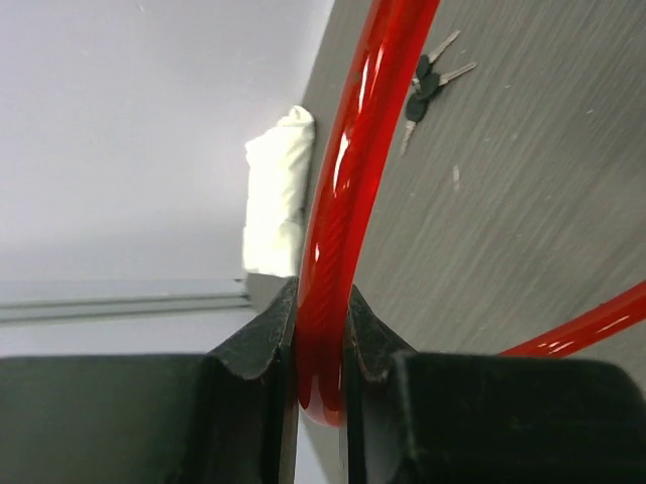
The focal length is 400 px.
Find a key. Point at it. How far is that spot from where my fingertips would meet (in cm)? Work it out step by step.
Where the fingertips would meet: pixel (317, 289), depth ≈ 14.9 cm
Key: pixel (416, 110), depth ≈ 39.2 cm
Ahead = object depth - fingertip depth = 39.2 - 14.9 = 24.3 cm
Right of the fingertips ≈ 9.5 cm
Down from the fingertips ≈ -15.0 cm
Distance = √(ahead² + right² + down²) = √(24.3² + 9.5² + (-15.0)²) = 30.1 cm
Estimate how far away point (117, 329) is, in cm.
67.8
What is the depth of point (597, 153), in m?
0.258
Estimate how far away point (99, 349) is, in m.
0.634
